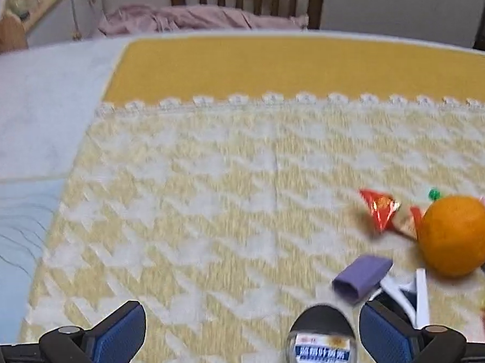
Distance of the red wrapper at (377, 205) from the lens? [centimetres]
26.8
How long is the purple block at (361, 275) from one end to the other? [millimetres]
39
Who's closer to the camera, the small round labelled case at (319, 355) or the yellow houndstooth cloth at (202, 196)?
small round labelled case
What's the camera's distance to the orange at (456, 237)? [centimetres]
22.5
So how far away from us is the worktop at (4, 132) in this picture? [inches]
14.4
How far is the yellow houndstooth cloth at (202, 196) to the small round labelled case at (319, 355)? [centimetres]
15.2
